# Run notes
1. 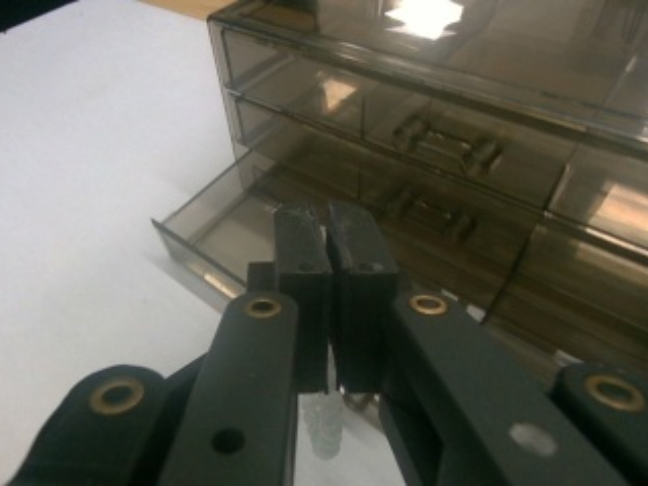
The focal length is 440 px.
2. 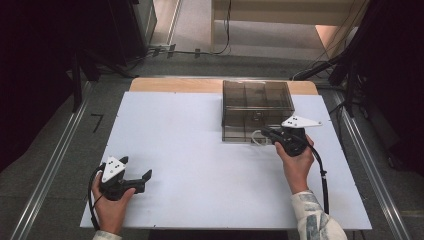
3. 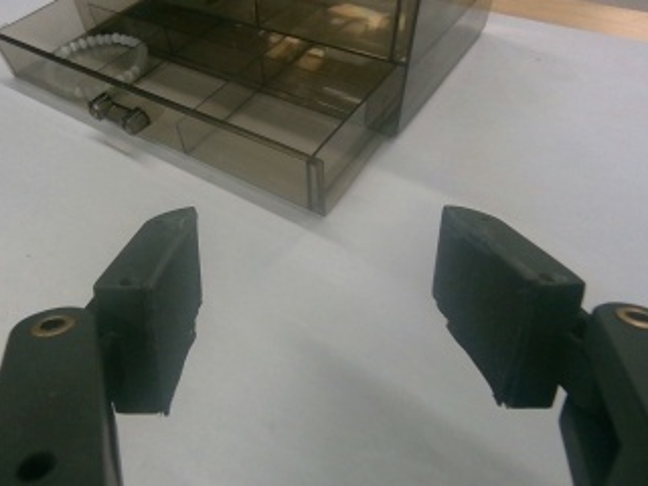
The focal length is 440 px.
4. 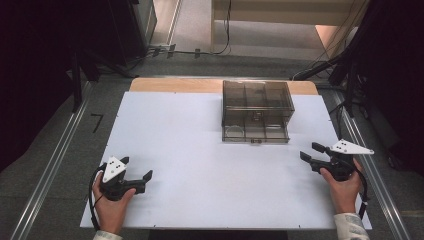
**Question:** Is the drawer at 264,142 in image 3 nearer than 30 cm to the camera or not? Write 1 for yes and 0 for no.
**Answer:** 1

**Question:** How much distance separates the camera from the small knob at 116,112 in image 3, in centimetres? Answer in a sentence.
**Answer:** The scene depth at the small knob at 116,112 in image 3 is 20.7 cm.

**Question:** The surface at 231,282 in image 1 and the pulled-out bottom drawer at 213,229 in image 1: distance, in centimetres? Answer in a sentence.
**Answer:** The straight-line distance between the surface at 231,282 in image 1 and the pulled-out bottom drawer at 213,229 in image 1 is 5.7 cm.

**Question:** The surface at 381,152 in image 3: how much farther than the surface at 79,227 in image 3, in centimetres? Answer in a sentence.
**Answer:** Compared with the surface at 79,227 in image 3, the surface at 381,152 in image 3 is farther from the lens by 3.4 cm.

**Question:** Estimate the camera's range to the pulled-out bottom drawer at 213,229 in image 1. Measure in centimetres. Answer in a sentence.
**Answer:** The distance between the lens and the pulled-out bottom drawer at 213,229 in image 1 is 24.1 cm.

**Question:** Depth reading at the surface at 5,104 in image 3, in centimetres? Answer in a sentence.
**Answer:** The distance between the lens and the surface at 5,104 in image 3 is 24.1 cm.

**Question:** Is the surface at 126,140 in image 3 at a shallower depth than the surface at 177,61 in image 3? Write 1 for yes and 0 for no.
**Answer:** 1

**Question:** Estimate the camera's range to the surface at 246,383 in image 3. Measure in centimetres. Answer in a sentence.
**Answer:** Seen from the camera, the surface at 246,383 in image 3 lies at a depth of 14.1 cm.

